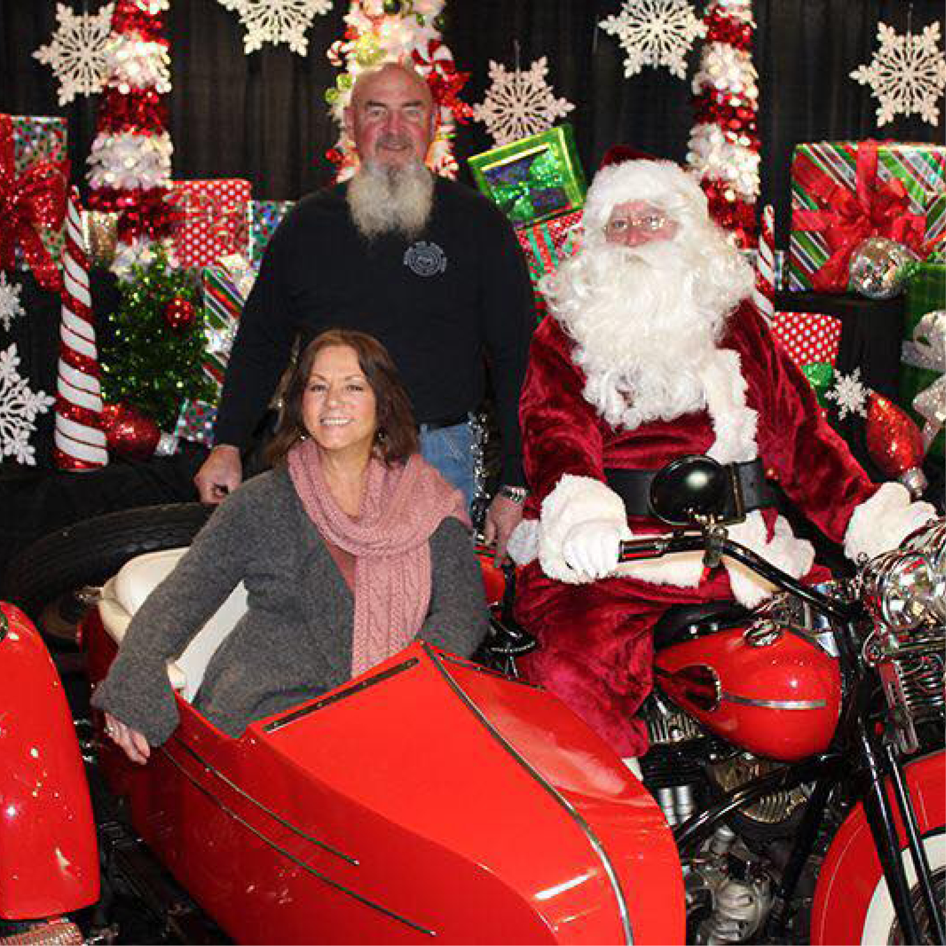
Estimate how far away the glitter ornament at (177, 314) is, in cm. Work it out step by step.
Edges: (179, 296), (179, 332)
Real size ≈ 18.5 cm
Apparent size = 332 - 296 = 36 px
Focal length ≈ 1300 px
Distance from the camera = focal length × real size / apparent size = 1300 × 18.5 / 36 = 668.1 cm
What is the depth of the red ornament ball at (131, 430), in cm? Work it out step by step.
Edges: (104, 431), (160, 431)
Real size ≈ 28.4 cm
Apparent size = 160 - 104 = 56 px
Distance from the camera = focal length × real size / apparent size = 1300 × 28.4 / 56 = 659.3 cm
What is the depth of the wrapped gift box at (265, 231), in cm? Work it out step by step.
Edges: (292, 201), (255, 264)
Real size ≈ 44.2 cm
Apparent size = √((292 - 255)² + (264 - 201)²) = 73 px
Distance from the camera = focal length × real size / apparent size = 1300 × 44.2 / 73 = 787.1 cm
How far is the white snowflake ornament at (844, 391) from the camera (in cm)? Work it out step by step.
Edges: (839, 371), (839, 419)
Real size ≈ 28.4 cm
Apparent size = 419 - 371 = 48 px
Distance from the camera = focal length × real size / apparent size = 1300 × 28.4 / 48 = 769.2 cm
